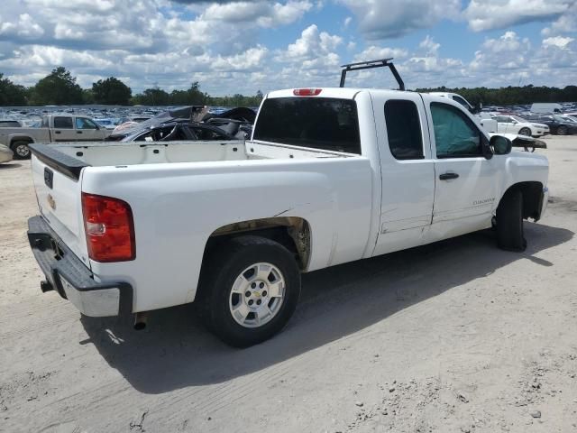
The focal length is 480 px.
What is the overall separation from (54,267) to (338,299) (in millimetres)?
2474

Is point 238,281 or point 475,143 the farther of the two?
point 475,143

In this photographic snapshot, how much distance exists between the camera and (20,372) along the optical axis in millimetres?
3369

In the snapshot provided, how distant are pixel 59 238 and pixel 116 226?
102 cm

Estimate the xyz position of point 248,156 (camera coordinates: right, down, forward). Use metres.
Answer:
(-0.47, -0.70, 5.67)

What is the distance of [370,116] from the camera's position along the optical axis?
13.9 ft

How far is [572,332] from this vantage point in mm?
3924

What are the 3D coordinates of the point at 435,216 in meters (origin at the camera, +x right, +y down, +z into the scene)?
(1.46, 0.00, 4.78)

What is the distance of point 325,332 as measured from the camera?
3.95 meters

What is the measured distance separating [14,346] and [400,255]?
409 cm

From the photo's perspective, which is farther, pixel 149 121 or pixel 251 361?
pixel 149 121

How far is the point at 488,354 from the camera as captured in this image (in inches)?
141

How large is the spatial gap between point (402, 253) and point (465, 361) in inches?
98.5

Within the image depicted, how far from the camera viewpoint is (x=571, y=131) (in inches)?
1292

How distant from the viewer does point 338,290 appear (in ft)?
15.7

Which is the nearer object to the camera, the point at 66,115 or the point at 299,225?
the point at 299,225

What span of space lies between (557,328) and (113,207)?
359 centimetres

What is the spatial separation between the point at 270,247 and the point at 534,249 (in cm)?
416

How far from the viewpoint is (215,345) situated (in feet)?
12.3

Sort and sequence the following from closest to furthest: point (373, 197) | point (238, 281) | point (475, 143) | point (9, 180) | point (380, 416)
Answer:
1. point (380, 416)
2. point (238, 281)
3. point (373, 197)
4. point (475, 143)
5. point (9, 180)

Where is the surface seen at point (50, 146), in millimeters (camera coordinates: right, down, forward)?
(-2216, -652, 4500)

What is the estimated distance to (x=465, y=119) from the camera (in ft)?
16.9

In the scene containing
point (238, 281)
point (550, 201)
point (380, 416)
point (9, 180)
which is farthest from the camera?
point (9, 180)
